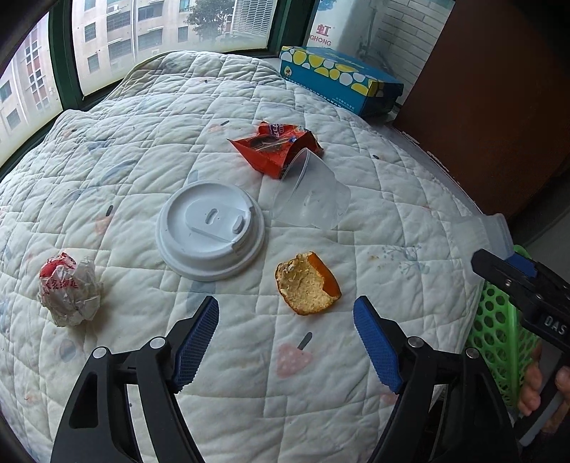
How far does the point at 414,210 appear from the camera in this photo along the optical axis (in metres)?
0.235

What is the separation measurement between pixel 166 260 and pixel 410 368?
16.8cm

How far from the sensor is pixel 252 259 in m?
0.168

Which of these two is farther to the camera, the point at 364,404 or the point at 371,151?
the point at 371,151

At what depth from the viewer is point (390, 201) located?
0.768 ft

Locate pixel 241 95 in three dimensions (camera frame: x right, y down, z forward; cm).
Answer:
(-7.3, -24.6, 30.3)

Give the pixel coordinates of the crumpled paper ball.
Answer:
(70, 290)

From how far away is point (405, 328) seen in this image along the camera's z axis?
0.161 m

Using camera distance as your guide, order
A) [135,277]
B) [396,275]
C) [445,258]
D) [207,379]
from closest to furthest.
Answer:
1. [207,379]
2. [135,277]
3. [396,275]
4. [445,258]

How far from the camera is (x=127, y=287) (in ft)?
0.456

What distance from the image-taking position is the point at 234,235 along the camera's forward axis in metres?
0.159

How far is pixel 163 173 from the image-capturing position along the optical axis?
0.199 metres

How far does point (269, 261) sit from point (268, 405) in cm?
11.0

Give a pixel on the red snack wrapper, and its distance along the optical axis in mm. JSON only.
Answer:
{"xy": [276, 148], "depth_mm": 205}

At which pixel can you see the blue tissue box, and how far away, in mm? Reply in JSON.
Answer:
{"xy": [338, 80], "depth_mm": 298}

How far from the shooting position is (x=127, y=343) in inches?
4.68

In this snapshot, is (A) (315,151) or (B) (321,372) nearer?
(B) (321,372)

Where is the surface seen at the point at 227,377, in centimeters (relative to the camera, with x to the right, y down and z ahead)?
(-3.9, 9.2, 12.6)

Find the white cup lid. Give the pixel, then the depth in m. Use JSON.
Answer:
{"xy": [210, 228], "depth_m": 0.158}

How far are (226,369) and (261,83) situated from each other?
1.458 feet

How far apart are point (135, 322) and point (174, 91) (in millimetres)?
385

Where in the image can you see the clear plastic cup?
[310,199]
